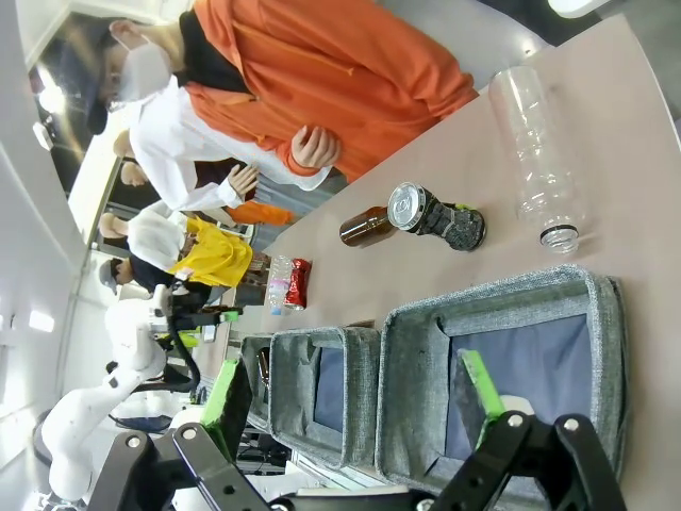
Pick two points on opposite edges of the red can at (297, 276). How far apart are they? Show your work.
Real span: about 12.7 cm
Edge pixels: (294, 308), (300, 258)
Span in the image = sqrt((300 - 294)^2 + (308 - 258)^2) = 50 px
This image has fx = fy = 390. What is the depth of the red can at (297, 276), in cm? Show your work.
Distance = focal length * real span / span in the image = 390 * 12.7 / 50 = 99.1 cm
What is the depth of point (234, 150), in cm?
114.0
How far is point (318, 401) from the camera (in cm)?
74.5
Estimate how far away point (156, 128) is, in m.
1.054
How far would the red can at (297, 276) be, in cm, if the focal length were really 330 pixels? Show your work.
Distance = focal length * real span / span in the image = 330 * 12.7 / 50 = 83.8 cm
